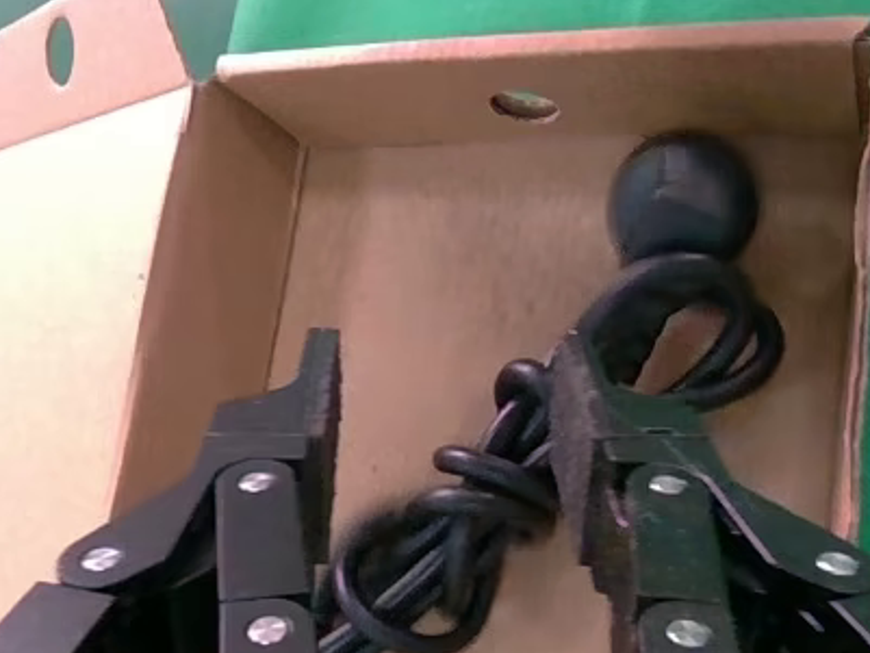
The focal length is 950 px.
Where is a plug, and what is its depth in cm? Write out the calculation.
Location: (682, 191)
Edges: (609, 202), (756, 192)
Span in the image = √((756 - 609)² + (202 - 192)²) = 147 px
True span ≈ 3.8 cm
Depth = focal length · true span / span in the image = 950 · 3.8 / 147 = 24.6 cm
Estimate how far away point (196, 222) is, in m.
0.29
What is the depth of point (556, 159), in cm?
27.7
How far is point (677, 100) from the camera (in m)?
0.24
